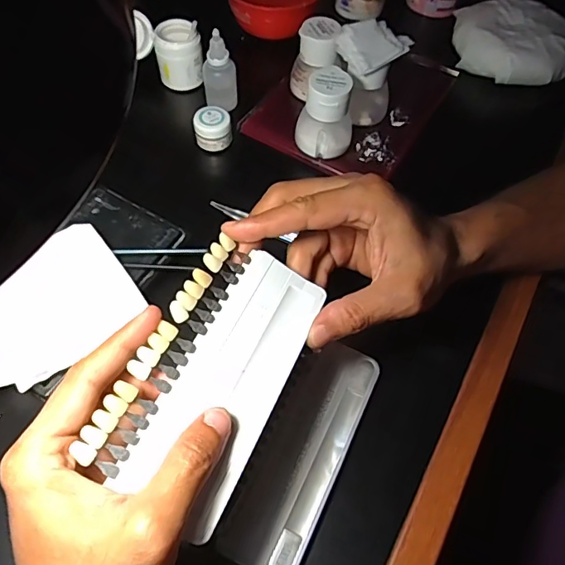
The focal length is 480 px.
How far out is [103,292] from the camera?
33.3cm

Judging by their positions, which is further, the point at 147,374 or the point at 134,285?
the point at 134,285

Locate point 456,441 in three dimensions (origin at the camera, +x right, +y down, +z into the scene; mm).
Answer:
(113, 103, 312)

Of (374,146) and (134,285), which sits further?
(374,146)

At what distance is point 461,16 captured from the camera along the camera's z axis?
20.39 inches

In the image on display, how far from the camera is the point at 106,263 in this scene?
0.337 m

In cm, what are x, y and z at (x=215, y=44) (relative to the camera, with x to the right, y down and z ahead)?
(-5.9, -21.0, 42.4)

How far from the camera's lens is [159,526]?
0.189m

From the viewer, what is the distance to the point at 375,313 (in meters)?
0.272

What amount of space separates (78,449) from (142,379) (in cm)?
4.1

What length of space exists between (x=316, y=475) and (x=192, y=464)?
0.119 meters

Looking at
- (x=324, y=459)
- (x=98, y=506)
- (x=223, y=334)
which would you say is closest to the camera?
(x=98, y=506)

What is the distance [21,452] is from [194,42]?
0.391 meters

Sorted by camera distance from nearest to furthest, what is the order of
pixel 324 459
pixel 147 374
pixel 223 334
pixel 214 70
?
1. pixel 147 374
2. pixel 223 334
3. pixel 324 459
4. pixel 214 70

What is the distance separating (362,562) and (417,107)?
0.517 m

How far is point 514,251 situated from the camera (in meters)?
0.330

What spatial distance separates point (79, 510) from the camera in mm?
197

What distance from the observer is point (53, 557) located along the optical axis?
189 mm

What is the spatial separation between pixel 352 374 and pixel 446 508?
0.320 feet

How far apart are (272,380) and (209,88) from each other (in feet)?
1.022

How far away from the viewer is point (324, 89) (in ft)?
1.262

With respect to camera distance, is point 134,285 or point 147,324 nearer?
point 147,324

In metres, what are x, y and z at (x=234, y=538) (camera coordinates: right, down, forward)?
(-0.028, 0.149, 0.279)
